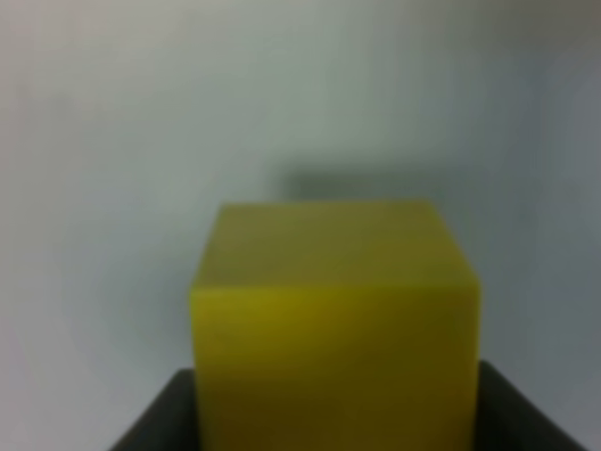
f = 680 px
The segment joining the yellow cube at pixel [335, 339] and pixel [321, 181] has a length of 2.1 inches.
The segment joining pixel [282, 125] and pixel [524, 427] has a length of 2.9 inches.
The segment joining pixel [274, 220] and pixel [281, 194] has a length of 1.1 inches.
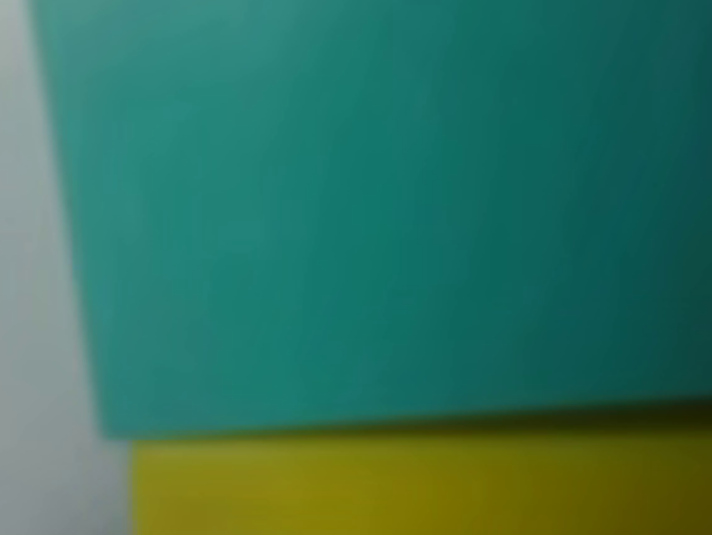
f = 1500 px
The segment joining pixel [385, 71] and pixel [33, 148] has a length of 1.4 inches.
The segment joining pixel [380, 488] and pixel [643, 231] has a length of 0.9 inches.
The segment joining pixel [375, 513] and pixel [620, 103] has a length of 1.2 inches.
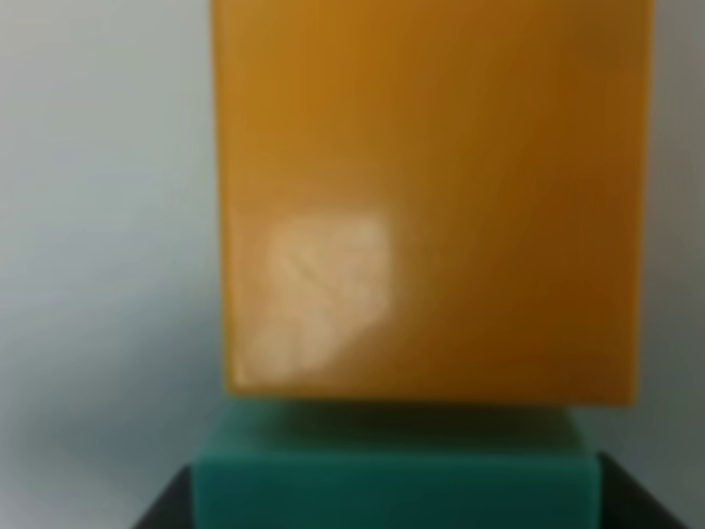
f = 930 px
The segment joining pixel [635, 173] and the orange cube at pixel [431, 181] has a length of 0.8 inches.
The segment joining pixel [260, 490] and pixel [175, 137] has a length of 2.0 inches.
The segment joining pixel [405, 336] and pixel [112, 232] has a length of 2.1 inches.
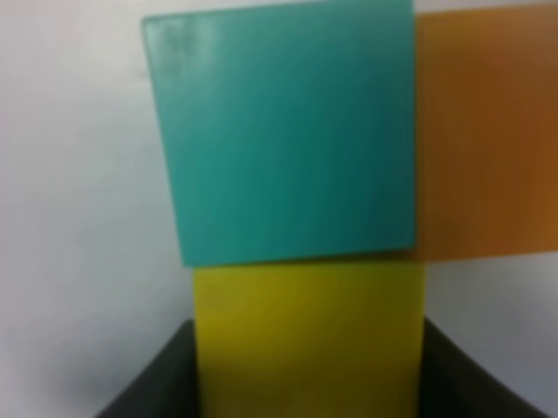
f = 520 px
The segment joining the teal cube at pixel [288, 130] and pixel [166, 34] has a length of 0.9 inches.
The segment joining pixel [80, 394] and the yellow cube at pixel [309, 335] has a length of 1.8 inches.
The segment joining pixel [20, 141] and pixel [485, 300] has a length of 4.3 inches.
